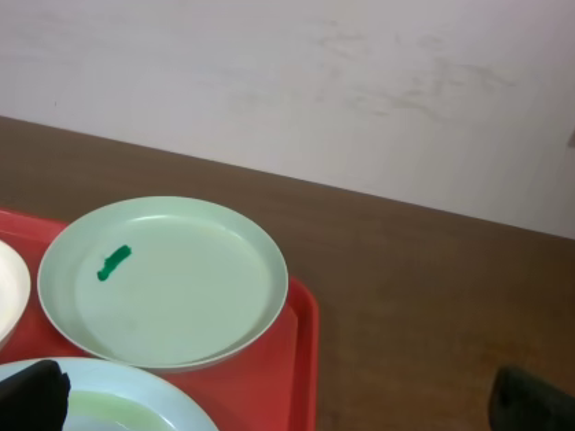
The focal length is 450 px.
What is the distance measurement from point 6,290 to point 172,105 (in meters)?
0.351

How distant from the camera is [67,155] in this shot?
55.1 cm

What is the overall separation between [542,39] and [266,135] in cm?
34.9

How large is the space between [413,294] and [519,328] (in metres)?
0.101

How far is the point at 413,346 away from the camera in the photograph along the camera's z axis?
0.370m

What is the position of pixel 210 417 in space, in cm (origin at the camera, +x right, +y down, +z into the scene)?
(-4.7, 12.5, 27.0)

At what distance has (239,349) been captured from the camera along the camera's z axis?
0.996 ft

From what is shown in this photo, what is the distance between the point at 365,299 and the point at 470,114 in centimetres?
30.5

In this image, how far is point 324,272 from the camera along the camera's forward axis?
0.441 meters

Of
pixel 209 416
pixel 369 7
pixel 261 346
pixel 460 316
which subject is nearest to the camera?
pixel 209 416

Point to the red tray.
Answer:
[301,375]

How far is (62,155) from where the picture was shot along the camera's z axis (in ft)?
1.798

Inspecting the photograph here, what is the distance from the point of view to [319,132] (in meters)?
0.598

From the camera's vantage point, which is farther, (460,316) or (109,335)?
(460,316)

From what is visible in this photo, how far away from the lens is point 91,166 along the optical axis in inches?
21.16

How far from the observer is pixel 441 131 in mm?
585

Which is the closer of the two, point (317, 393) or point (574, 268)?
point (317, 393)

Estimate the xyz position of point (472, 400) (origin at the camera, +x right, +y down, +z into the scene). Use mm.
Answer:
(138, 137, 331)

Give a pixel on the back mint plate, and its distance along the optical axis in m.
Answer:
(163, 282), 0.360 m
